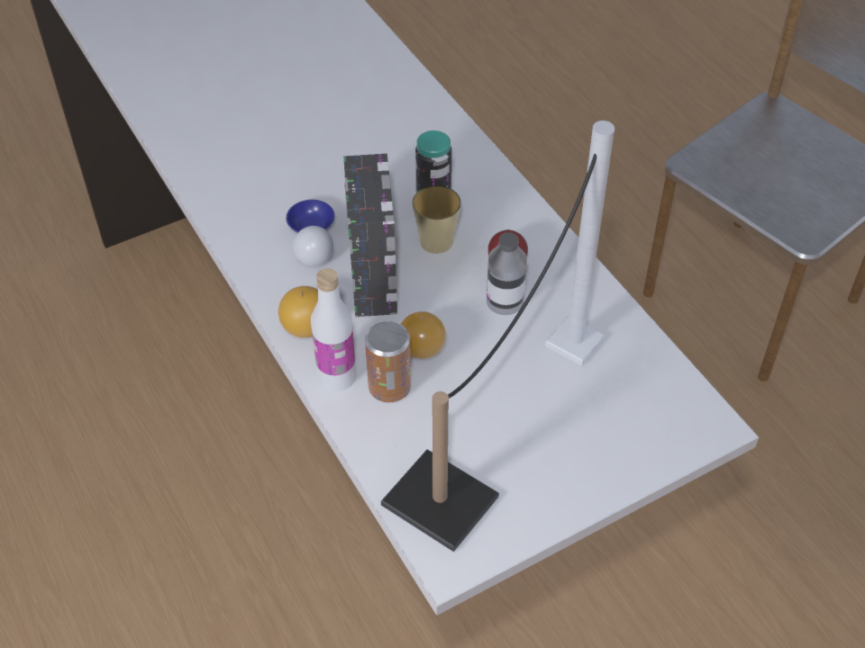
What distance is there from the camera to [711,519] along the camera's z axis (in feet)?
9.30

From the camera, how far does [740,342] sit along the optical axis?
3.17 m

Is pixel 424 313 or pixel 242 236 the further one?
pixel 242 236

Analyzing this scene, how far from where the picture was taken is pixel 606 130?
1.61m

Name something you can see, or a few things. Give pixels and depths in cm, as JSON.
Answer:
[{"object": "bowl", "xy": [310, 215], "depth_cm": 213.8}, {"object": "box", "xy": [371, 234], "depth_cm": 185.2}]

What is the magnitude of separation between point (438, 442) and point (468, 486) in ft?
0.52

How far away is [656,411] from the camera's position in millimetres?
1874

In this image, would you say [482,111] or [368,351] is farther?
[482,111]

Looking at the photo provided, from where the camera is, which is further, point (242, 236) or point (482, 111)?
point (482, 111)

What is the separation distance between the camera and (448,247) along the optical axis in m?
2.08

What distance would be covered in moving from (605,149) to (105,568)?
1.67 metres

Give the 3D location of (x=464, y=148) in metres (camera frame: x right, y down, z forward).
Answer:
(0.058, -0.321, 2.254)

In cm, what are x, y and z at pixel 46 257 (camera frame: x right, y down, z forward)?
(-105.1, -18.0, 336.8)

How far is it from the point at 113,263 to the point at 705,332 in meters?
1.59

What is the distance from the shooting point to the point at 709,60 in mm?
3906

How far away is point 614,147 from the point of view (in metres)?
3.65

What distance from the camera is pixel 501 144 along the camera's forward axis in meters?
3.66

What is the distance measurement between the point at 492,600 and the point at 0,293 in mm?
1561
